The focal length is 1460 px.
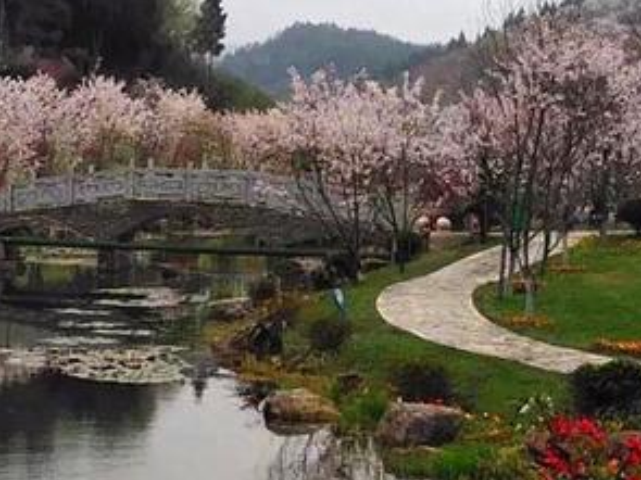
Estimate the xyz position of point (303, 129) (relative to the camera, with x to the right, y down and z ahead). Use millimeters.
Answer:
(-475, -3054, 40244)

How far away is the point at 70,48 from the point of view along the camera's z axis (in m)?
77.8

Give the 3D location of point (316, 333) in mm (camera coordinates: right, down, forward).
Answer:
(-74, 1650, 25806)

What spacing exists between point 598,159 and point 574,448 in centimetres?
3040

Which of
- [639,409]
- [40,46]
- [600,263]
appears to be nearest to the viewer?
[639,409]

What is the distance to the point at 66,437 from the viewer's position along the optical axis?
771 inches

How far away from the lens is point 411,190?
132ft

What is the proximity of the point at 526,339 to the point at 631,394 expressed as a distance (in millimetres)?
5904

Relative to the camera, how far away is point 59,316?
3373cm

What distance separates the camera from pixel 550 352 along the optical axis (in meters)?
22.6

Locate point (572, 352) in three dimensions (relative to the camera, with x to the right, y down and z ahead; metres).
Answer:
(3.94, 1.77, 22.72)

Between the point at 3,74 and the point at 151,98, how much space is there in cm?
704

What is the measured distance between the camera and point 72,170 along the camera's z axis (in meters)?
59.0

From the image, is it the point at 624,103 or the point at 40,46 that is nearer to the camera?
the point at 624,103

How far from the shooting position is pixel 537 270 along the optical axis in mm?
32110

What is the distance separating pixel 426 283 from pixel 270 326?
5.69 meters

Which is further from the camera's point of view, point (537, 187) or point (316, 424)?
point (537, 187)

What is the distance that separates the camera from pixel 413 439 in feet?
61.1

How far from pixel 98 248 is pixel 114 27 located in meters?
32.8

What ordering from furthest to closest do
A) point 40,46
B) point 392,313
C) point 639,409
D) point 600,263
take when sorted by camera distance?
point 40,46 > point 600,263 > point 392,313 > point 639,409

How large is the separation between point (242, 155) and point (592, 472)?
58.7m

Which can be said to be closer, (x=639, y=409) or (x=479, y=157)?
(x=639, y=409)

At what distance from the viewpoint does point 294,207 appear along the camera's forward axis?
42952 mm
